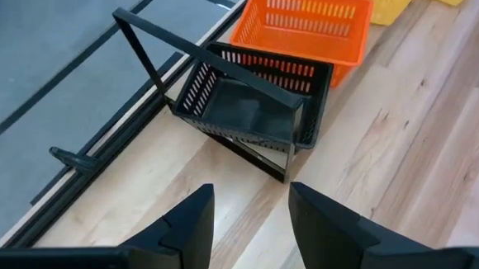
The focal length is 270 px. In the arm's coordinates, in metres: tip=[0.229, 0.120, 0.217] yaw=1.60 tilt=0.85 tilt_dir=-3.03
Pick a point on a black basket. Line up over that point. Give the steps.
Black basket: pixel (225, 107)
Spot straight below the gripper: (255, 258)
Offset right in the picture ≈ -0.031 m
Offset up in the picture ≈ 0.181 m
Picture right, in the arm's axes = (cos(yaw), sin(yaw)) = (cos(1.60), sin(1.60)) = (-0.029, 1.000)
Picture up, in the arm's axes = (-sin(yaw), cos(yaw)) = (-1.000, -0.029)
Move = offset right × picture right + offset up × picture up = -0.031 × (-0.029, 1.000) + 0.181 × (-1.000, -0.029) = (-0.180, -0.036) m
Goal = tip + move = (0.229, 0.120) + (-0.180, -0.036) = (0.049, 0.084) m
Distance to move = √((-0.180)² + (-0.036)²) = 0.184 m
Lined up to begin with (within 0.02 m)? 0.184 ≥ 0.02, so no
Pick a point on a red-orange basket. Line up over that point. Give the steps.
Red-orange basket: pixel (307, 27)
Spot straight below the gripper: (255, 258)
Offset right in the picture ≈ 0.092 m
Offset up in the picture ≈ 0.302 m
Picture right, in the arm's axes = (cos(yaw), sin(yaw)) = (cos(1.60), sin(1.60)) = (-0.029, 1.000)
Picture up, in the arm's axes = (-sin(yaw), cos(yaw)) = (-1.000, -0.029)
Move = offset right × picture right + offset up × picture up = 0.092 × (-0.029, 1.000) + 0.302 × (-1.000, -0.029) = (-0.305, 0.083) m
Goal = tip + move = (0.229, 0.120) + (-0.305, 0.083) = (-0.076, 0.203) m
Distance to move = √((-0.305)² + 0.083²) = 0.316 m
Lined up to begin with (within 0.02 m)? 0.316 ≥ 0.02, so no
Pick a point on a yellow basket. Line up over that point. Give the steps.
Yellow basket: pixel (387, 14)
Spot straight below the gripper: (255, 258)
Offset right in the picture ≈ 0.210 m
Offset up in the picture ≈ 0.320 m
Picture right, in the arm's axes = (cos(yaw), sin(yaw)) = (cos(1.60), sin(1.60)) = (-0.029, 1.000)
Picture up, in the arm's axes = (-sin(yaw), cos(yaw)) = (-1.000, -0.029)
Move = offset right × picture right + offset up × picture up = 0.210 × (-0.029, 1.000) + 0.320 × (-1.000, -0.029) = (-0.326, 0.201) m
Goal = tip + move = (0.229, 0.120) + (-0.326, 0.201) = (-0.097, 0.321) m
Distance to move = √((-0.326)² + 0.201²) = 0.383 m
Lined up to begin with (within 0.02 m)? 0.383 ≥ 0.02, so no
